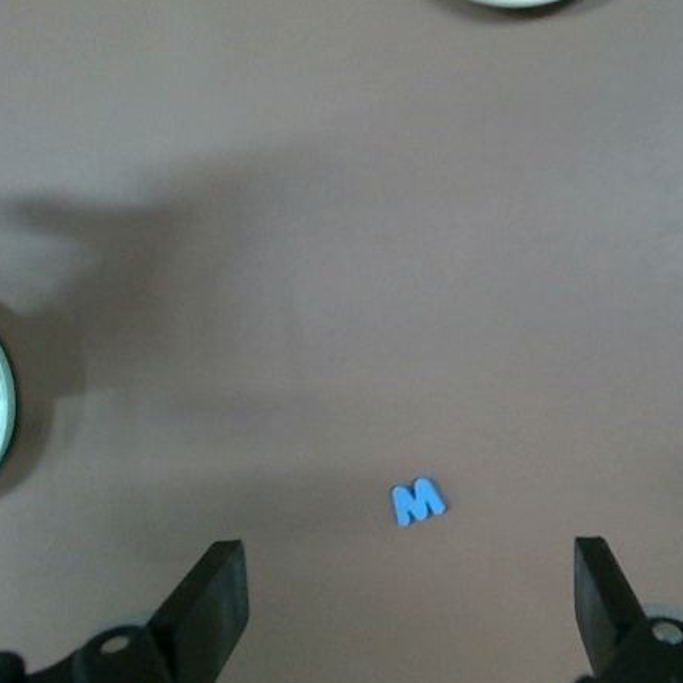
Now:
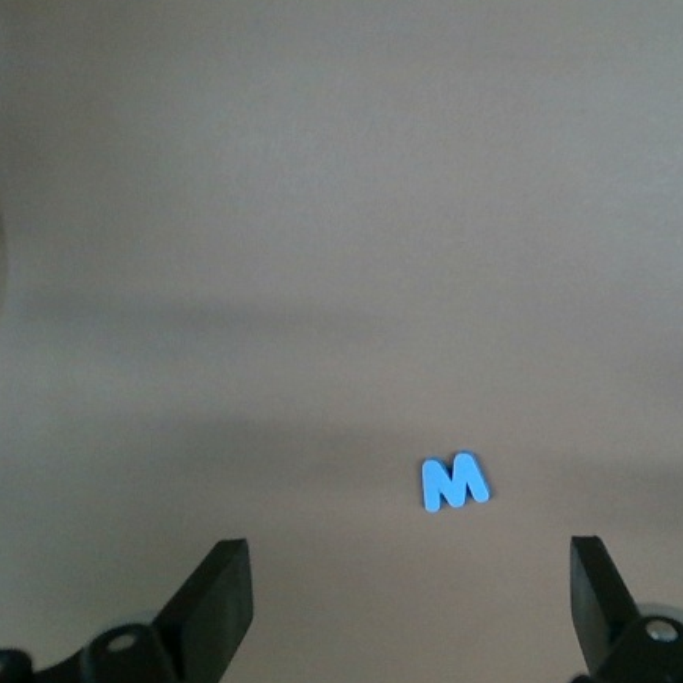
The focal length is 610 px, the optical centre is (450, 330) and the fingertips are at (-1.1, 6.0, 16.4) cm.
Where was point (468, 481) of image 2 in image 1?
[427, 499]
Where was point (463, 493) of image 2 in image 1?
[425, 509]
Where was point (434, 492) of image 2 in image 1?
[403, 510]
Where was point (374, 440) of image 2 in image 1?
[355, 477]
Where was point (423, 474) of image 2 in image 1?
[393, 498]
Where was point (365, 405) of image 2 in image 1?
[345, 452]
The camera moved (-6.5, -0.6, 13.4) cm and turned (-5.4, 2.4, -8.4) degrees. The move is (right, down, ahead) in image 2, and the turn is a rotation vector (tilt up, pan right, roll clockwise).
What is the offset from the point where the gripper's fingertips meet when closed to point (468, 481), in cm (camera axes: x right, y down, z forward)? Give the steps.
Same point in image 1: (427, 499)
Lens distortion: small
Without the rotation = (427, 499) rotated by (5.4, -2.4, 8.4) degrees = (382, 432)
Shift in x = 382 - 468 = -86 px
Pixels from centre = 382 - 450 = -68 px
Depth = (focal length * move right - pixels from centre * move ahead) / shift = (610 * (-6.5) - (-68) * 13.4) / (-86) = (-3965 - (-911.2)) / (-86) = -3053.8 / (-86) = 35.5 cm
Right of the camera = (x - centre x) * depth / focal length = (468 - 450) * 35.5 / 610 = 1.0 cm
Down from the camera = (y - centre y) * depth / focal length = (481 - 330) * 35.5 / 610 = 8.8 cm
From the fingertips = (right, down, depth) - fingertips = (1.0, 8.8, 35.5) - (-1.1, 6.0, 16.4) = (2.1, 2.8, 19.1) cm
Is that point where the fingertips would close? no
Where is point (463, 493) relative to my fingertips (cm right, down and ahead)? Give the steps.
Same point in image 1: (425, 509)
Lens distortion: small
Without the rotation = (425, 509) rotated by (5.4, -2.4, 8.4) degrees = (379, 441)
Shift in x = 379 - 463 = -84 px
Pixels from centre = 379 - 450 = -71 px
Depth = (focal length * move right - pixels from centre * move ahead) / shift = (610 * (-6.5) - (-71) * 13.4) / (-84) = (-3965 - (-951.4)) / (-84) = -3013.6 / (-84) = 35.9 cm
Right of the camera = (x - centre x) * depth / focal length = (463 - 450) * 35.9 / 610 = 0.8 cm
Down from the camera = (y - centre y) * depth / focal length = (493 - 330) * 35.9 / 610 = 9.6 cm
From the fingertips = (right, down, depth) - fingertips = (0.8, 9.6, 35.9) - (-1.1, 6.0, 16.4) = (1.9, 3.6, 19.5) cm
Is that point where the fingertips would close? no
